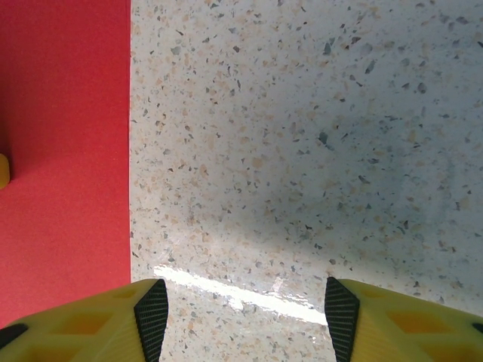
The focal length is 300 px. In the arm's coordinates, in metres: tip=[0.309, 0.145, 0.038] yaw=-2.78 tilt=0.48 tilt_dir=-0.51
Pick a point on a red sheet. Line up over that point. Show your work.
Red sheet: at (64, 49)
Spot straight below the gripper: (270, 260)
Error right in the image ≈ -0.102 m
Error up in the image ≈ 0.096 m
Image right, in the arm's axes = (cos(yaw), sin(yaw)) = (cos(-2.78), sin(-2.78)) = (-0.935, -0.354)
Image up, in the arm's axes = (-sin(yaw), cos(yaw)) = (0.354, -0.935)
Move = error right × image right + error up × image up = -0.102 × (-0.935, -0.354) + 0.096 × (0.354, -0.935) = (0.129, -0.054) m
Goal = tip + move = (0.309, 0.145) + (0.129, -0.054) = (0.438, 0.091) m
Distance to move = √(0.129² + (-0.054)²) = 0.140 m
Already lined up (within 0.02 m)? 0.140 ≥ 0.02, so no
